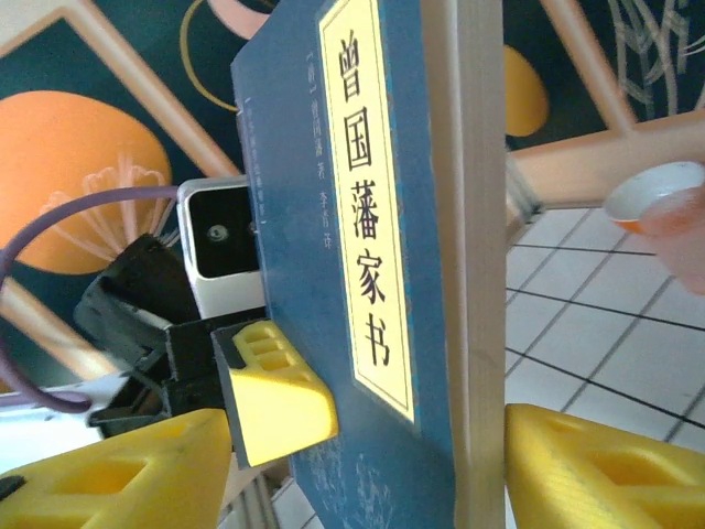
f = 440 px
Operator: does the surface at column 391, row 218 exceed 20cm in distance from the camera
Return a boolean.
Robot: false
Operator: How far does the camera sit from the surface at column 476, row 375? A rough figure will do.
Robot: 8cm
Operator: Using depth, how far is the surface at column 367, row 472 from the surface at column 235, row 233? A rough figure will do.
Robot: 12cm
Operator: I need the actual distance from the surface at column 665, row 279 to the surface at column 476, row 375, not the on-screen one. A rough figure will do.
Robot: 55cm
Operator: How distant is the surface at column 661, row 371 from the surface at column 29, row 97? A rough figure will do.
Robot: 83cm
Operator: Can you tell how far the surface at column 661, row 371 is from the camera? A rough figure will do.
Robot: 43cm
